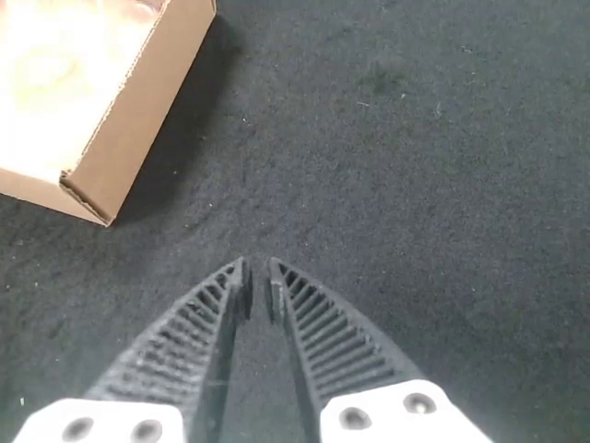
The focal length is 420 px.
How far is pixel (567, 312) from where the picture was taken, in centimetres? 19.6 cm
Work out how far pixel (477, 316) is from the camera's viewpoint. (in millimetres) 196 mm
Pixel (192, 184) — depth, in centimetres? 22.6 cm
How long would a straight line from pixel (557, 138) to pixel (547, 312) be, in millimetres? 98 mm
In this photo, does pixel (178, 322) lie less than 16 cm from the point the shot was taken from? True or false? true
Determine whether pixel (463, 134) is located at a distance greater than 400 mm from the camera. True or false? false
